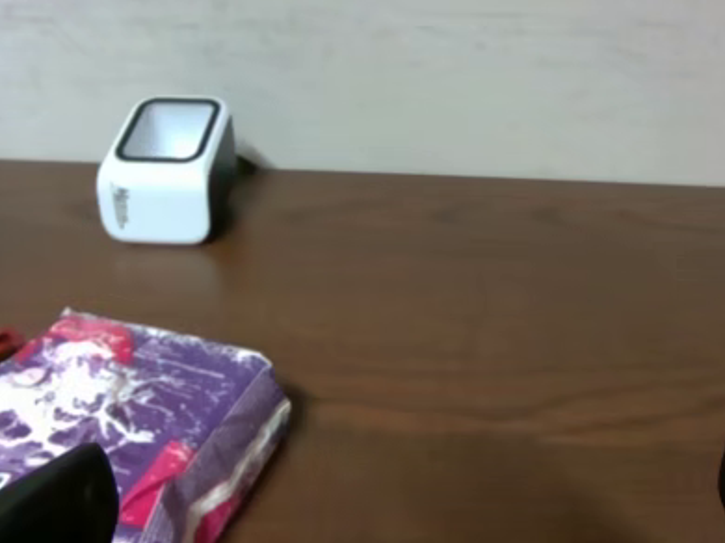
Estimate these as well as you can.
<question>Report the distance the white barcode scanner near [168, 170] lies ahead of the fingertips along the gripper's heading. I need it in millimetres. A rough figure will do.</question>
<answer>378</answer>
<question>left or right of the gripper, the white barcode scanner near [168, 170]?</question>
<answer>left</answer>
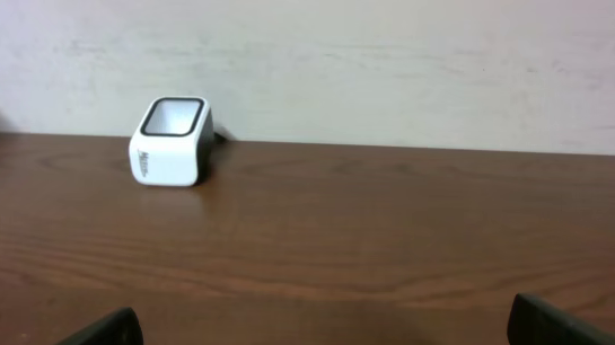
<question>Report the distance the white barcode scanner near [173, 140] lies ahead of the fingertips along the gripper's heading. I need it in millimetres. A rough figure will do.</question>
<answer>377</answer>
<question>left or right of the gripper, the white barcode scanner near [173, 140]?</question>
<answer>left</answer>
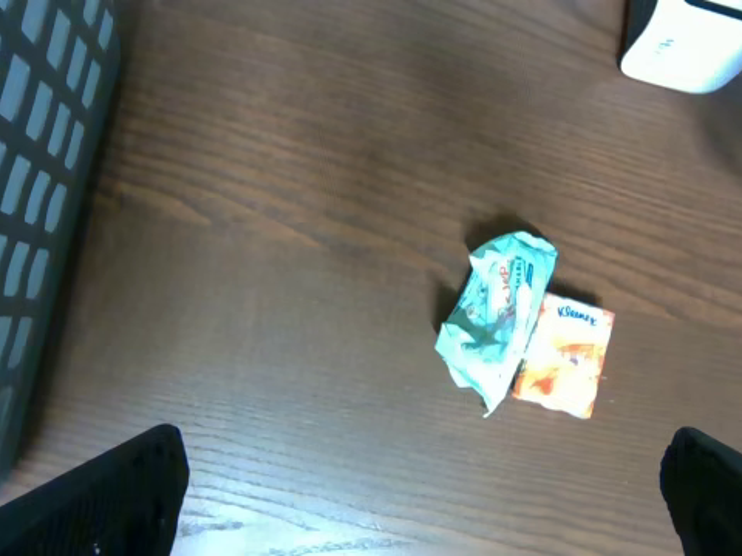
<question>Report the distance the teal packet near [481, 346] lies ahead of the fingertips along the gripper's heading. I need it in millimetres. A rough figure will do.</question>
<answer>193</answer>
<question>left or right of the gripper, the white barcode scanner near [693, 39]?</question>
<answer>right</answer>
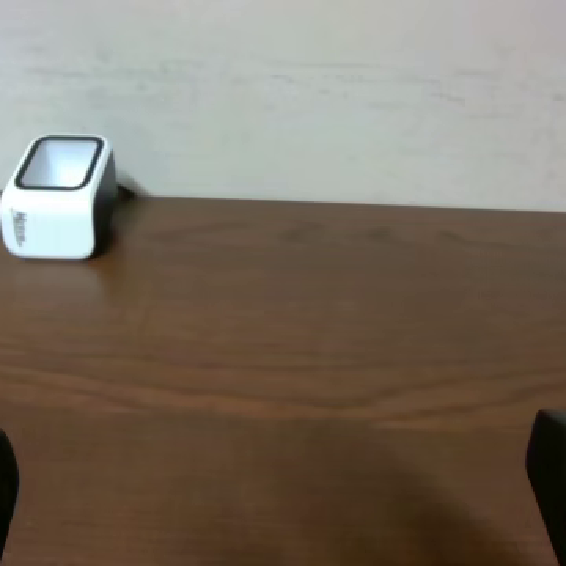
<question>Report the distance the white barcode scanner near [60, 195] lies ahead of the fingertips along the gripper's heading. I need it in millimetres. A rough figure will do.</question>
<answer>378</answer>
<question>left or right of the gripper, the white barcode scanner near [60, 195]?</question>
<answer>left</answer>
